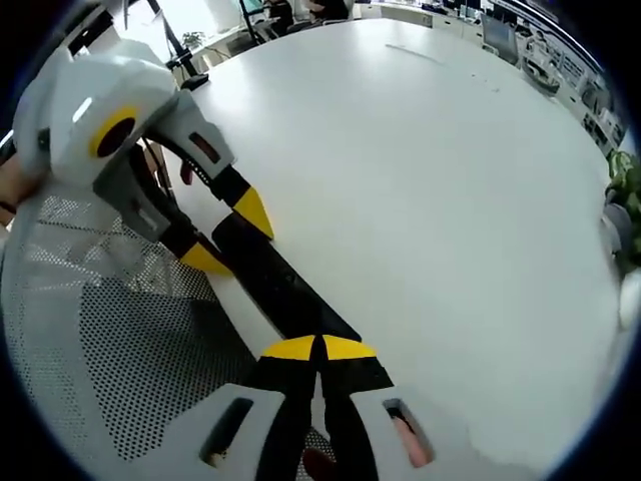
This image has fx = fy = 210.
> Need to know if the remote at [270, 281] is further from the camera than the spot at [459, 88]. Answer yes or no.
No.
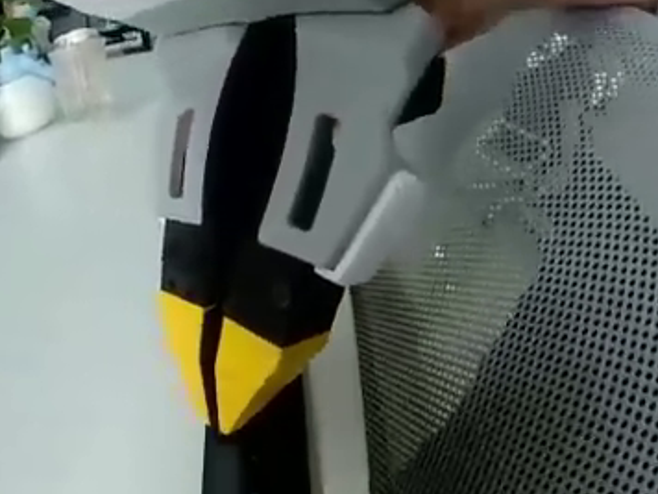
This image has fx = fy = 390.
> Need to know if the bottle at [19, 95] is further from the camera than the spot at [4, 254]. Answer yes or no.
Yes.
